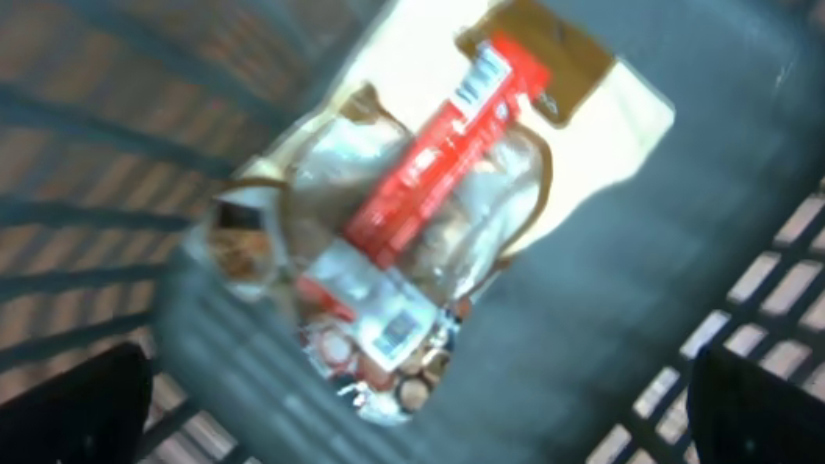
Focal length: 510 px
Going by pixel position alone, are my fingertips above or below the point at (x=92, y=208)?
In the image, the fingertips are below the point at (x=92, y=208).

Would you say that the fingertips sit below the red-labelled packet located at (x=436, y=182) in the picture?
Yes.

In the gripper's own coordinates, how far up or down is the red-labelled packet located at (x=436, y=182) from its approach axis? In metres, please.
Move the gripper 0.030 metres down.

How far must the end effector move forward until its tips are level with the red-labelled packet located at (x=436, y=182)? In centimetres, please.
About 14.9 centimetres along the axis.

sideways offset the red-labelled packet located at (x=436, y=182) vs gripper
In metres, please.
Just about 0.011 metres to the right.

